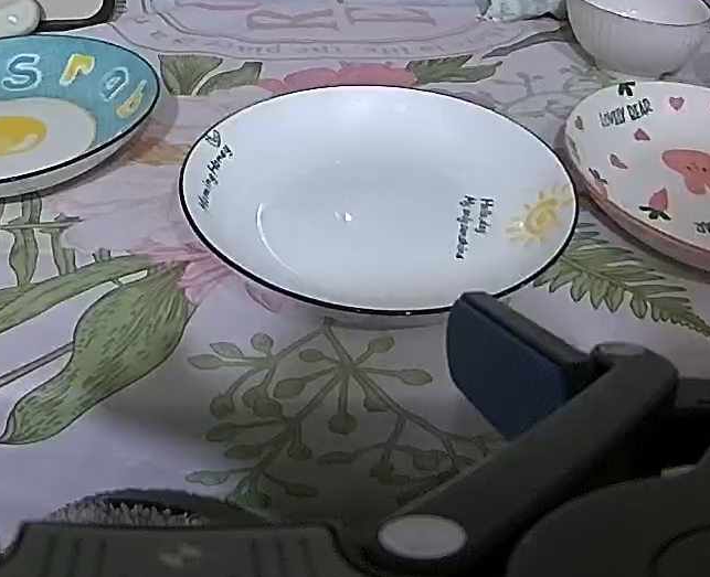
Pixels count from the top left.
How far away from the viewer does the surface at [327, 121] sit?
It's 47.7 centimetres away.

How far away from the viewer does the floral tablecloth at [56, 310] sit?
It's 36.9 centimetres away.

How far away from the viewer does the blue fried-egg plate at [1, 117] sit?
It's 49.2 centimetres away.

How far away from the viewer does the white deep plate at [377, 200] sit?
It's 44.8 centimetres away.

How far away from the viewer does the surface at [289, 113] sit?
It's 47.2 centimetres away.

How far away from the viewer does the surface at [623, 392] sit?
It's 9.5 centimetres away.

